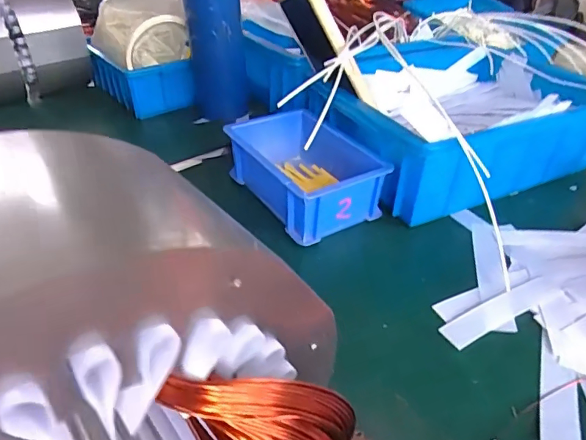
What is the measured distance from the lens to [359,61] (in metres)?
0.51

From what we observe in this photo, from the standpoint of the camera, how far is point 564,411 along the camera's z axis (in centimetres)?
26.5

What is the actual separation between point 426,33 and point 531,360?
0.43m

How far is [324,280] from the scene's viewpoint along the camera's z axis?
360 millimetres

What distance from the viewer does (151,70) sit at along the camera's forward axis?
0.55 meters

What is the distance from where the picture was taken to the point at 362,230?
40.7 cm

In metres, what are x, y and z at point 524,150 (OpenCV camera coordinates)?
(0.211, -0.064, 0.415)

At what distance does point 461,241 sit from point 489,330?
4.08 inches

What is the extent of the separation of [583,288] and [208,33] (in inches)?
17.38

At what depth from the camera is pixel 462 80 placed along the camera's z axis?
58.4cm

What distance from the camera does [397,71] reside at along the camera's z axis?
0.53 metres

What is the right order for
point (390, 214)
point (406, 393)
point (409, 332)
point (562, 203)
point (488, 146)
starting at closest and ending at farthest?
point (406, 393) → point (409, 332) → point (488, 146) → point (390, 214) → point (562, 203)

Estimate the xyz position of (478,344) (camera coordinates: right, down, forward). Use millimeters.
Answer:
(123, 83, 303)

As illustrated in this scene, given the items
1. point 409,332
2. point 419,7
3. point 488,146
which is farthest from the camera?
point 419,7

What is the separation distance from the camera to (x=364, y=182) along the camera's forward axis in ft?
1.24

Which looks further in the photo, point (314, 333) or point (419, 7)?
point (419, 7)

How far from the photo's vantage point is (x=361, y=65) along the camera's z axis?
51.1 centimetres

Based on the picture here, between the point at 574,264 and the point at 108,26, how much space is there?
584 millimetres

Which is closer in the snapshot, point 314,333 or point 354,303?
point 314,333

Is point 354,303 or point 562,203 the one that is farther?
point 562,203

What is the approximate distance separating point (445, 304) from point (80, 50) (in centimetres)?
56.3

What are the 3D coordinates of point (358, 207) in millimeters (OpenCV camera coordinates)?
(57, -11, 397)

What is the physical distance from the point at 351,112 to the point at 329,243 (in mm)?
122
